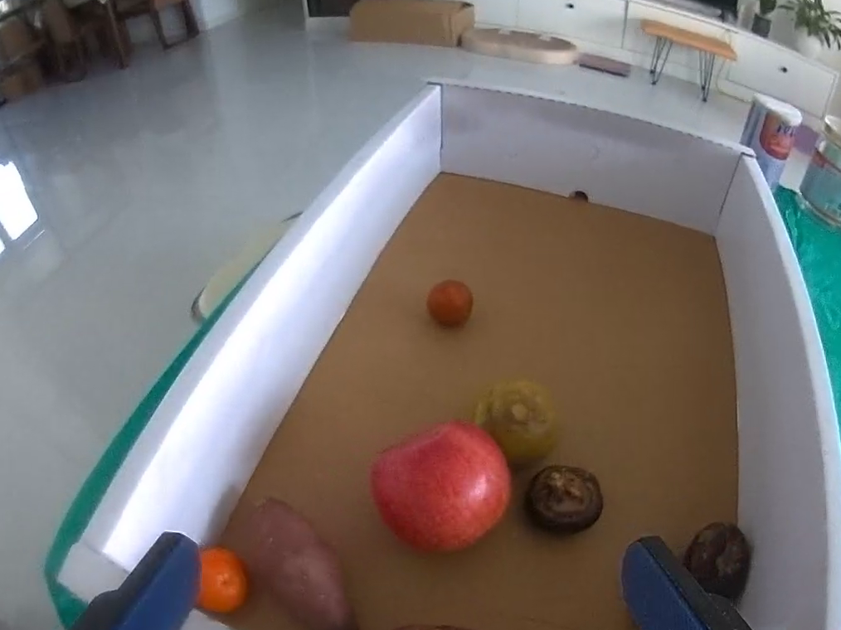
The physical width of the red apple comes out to 64 mm.
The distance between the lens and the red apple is 225 mm.
